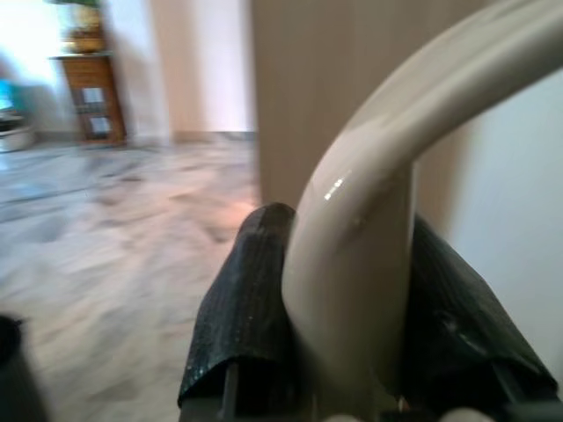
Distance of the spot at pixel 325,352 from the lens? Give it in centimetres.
6 cm.
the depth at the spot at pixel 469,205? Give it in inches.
28 in.
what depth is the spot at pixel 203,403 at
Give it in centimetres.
6 cm.
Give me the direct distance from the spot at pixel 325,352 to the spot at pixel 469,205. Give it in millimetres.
765 mm.
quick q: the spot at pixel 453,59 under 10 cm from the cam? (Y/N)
Y.
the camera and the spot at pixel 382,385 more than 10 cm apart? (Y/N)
N.
